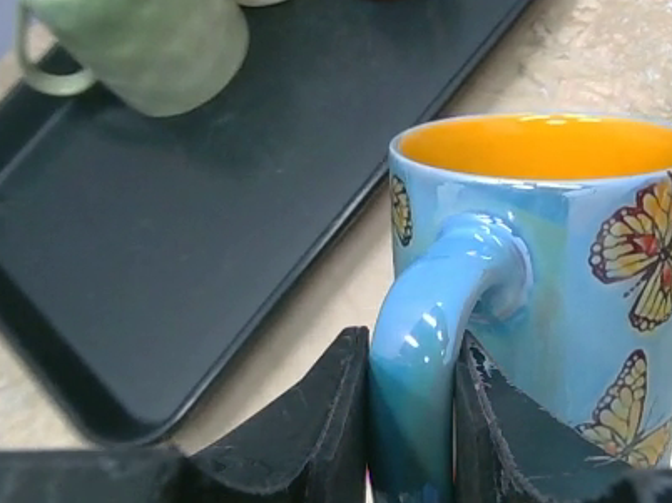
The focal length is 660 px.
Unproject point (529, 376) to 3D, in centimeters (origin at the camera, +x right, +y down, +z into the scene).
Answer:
(4.3, 2.8, 14.2)

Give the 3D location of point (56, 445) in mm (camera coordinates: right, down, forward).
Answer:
(-136, 95, 336)

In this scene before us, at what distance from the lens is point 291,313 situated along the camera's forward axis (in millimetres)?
315

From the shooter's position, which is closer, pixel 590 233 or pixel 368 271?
pixel 590 233

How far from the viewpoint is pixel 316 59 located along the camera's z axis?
0.369 meters

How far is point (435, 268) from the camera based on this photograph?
123mm

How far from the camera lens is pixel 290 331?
311mm

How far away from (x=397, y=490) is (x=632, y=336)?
64 mm

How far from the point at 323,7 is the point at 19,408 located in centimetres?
27.0

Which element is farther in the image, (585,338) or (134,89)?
(134,89)

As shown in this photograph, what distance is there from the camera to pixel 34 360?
1.094ft

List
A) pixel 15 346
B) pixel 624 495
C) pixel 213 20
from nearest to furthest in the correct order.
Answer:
pixel 624 495 < pixel 15 346 < pixel 213 20

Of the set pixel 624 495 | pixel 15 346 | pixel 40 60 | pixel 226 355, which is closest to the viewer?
pixel 624 495

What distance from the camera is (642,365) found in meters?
0.142

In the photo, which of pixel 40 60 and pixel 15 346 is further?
pixel 40 60

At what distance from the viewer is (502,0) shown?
337 mm

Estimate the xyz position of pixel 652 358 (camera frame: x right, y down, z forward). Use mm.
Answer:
(73, 25, 143)

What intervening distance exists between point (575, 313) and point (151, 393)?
240mm

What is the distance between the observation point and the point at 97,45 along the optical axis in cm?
34.3

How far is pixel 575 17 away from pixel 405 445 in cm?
27.6

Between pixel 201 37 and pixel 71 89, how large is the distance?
4.03 inches

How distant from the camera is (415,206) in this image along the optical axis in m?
0.149
